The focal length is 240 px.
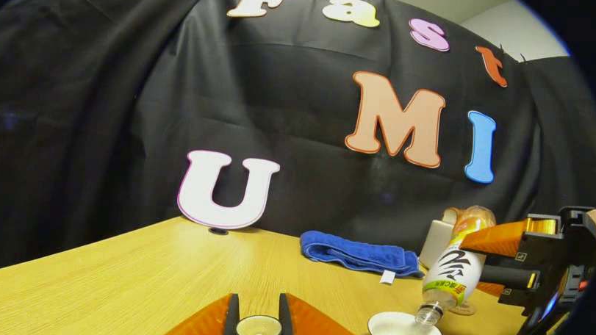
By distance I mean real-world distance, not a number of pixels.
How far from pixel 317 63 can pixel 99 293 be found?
3.055ft

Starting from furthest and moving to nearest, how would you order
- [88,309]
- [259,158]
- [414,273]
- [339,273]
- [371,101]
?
[259,158] > [371,101] > [414,273] > [339,273] > [88,309]

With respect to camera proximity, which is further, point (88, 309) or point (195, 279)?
point (195, 279)

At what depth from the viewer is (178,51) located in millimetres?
757

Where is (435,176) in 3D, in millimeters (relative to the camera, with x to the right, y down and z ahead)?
(509, 23, 763)

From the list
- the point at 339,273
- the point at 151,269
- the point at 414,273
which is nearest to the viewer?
the point at 151,269

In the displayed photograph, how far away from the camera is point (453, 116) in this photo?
2.496 ft

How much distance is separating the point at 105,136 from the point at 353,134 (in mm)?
770

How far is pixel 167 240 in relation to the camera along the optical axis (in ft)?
1.32

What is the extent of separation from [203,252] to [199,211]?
26.0 centimetres

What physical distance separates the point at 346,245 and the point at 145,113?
0.81 m

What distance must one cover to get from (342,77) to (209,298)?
0.83 meters

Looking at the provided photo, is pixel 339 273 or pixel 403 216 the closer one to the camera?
pixel 339 273

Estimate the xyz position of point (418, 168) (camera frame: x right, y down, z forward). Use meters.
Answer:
(0.431, -0.007, 0.763)

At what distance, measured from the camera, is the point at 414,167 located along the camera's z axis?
76.3cm

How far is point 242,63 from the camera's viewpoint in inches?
33.26

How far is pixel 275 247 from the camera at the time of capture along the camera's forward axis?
1.902 feet

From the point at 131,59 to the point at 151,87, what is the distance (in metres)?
0.16

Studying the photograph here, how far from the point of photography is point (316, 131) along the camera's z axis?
0.81m

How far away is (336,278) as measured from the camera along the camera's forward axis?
0.43 meters

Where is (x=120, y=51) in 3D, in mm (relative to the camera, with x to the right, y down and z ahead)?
(-511, -435, 481)

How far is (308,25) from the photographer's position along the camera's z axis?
81.7cm

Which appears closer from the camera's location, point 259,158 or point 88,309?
point 88,309
